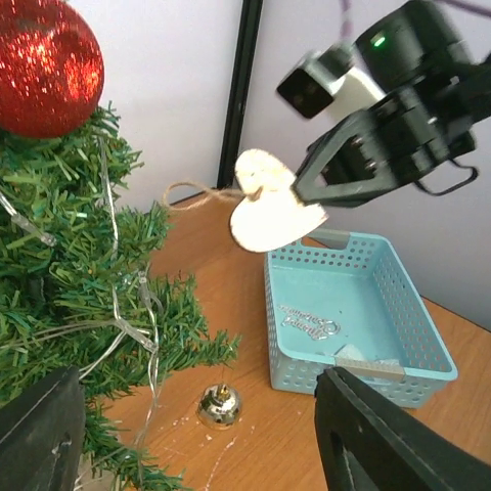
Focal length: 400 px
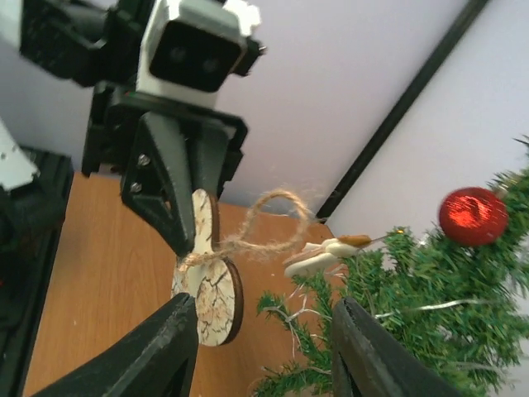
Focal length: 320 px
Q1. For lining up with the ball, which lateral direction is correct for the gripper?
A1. Right.

